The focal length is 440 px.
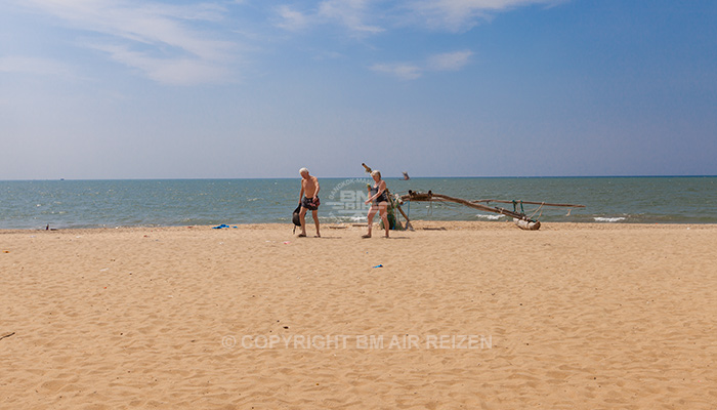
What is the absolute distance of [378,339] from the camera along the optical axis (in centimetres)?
470

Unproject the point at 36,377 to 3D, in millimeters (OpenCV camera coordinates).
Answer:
(-2750, 1474, 3770)

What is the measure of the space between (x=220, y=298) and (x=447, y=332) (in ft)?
10.6

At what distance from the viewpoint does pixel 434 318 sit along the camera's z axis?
5340 mm

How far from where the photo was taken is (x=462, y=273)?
777 centimetres

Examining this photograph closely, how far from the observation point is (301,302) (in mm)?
6008

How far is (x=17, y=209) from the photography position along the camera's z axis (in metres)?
35.5

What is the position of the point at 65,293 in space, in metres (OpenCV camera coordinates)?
(-4.27, 1.29, 6.43)

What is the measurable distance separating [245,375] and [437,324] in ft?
7.54

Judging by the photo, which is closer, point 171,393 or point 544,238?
point 171,393

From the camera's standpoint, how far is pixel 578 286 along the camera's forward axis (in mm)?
6777

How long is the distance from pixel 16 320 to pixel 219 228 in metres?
14.5

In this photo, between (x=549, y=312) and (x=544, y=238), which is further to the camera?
(x=544, y=238)

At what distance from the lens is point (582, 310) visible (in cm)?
558

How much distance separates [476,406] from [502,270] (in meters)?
5.05

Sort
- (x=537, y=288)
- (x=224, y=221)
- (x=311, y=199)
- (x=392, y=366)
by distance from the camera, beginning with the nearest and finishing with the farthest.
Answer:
(x=392, y=366) < (x=537, y=288) < (x=311, y=199) < (x=224, y=221)

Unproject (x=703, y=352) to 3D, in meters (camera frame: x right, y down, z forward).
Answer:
(3.30, 1.41, 4.22)

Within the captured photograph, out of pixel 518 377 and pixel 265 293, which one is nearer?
pixel 518 377

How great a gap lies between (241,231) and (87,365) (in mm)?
13670

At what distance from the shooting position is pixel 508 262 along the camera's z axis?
8695mm

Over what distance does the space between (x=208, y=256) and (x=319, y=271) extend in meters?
3.07

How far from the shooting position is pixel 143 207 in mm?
36688

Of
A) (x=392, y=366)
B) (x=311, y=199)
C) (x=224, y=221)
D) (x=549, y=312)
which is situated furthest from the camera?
(x=224, y=221)
